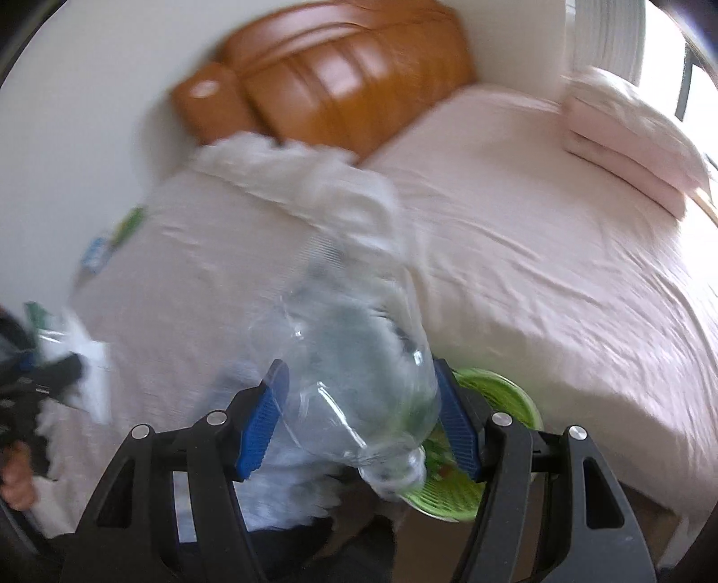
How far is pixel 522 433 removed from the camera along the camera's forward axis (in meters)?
0.06

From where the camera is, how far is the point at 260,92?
493 millimetres

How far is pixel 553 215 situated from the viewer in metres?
0.60

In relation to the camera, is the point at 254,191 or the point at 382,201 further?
the point at 254,191

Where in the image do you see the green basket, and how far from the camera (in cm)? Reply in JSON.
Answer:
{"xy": [503, 395], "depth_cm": 43.9}

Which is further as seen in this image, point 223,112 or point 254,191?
point 223,112

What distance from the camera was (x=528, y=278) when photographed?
52.7 cm

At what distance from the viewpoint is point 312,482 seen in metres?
0.56

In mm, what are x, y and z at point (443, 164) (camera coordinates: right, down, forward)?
(264, -407, 760)

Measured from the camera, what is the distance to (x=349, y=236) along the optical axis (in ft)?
0.88

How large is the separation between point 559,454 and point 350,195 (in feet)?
0.86

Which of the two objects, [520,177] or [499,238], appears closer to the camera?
[499,238]

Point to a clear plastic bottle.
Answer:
[355, 381]

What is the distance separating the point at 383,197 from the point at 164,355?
283mm

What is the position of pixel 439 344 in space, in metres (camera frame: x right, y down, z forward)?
(0.172, 0.102, 0.557)

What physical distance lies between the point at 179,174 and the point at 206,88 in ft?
0.69

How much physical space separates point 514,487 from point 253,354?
0.23 m

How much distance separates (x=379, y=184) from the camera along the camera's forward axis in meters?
0.28

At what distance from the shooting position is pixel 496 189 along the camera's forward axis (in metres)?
0.68
